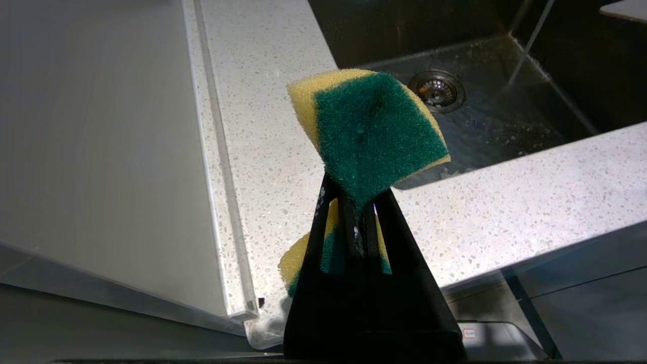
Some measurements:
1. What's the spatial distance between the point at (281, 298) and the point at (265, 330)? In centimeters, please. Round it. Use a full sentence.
In the real scene, the point at (281, 298) and the point at (265, 330) are separated by 3 centimeters, point to point.
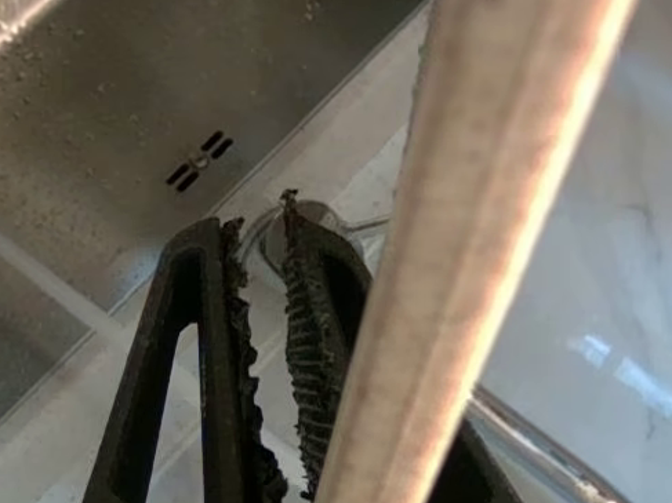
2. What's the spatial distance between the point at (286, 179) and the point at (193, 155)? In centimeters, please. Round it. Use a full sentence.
In the real scene, the point at (286, 179) and the point at (193, 155) are separated by 6 centimeters, point to point.
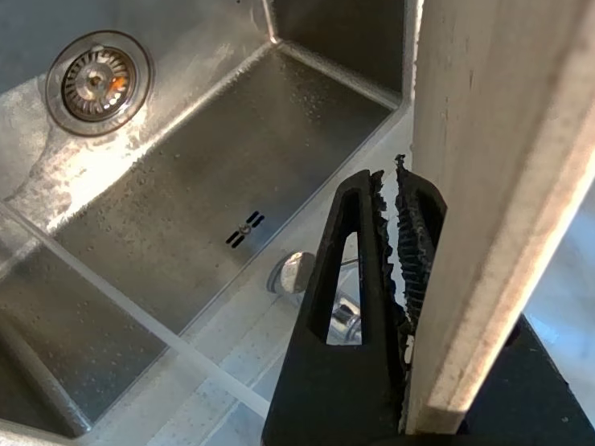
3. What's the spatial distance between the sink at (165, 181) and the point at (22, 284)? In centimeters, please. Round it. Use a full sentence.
In the real scene, the sink at (165, 181) and the point at (22, 284) are separated by 18 centimeters, point to point.
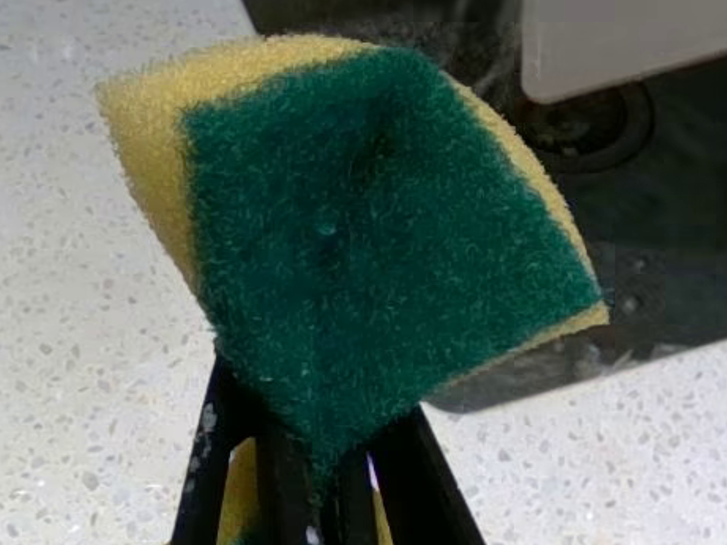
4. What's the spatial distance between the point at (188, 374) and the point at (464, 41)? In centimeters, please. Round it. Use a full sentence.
In the real scene, the point at (188, 374) and the point at (464, 41) are separated by 46 centimeters, point to point.
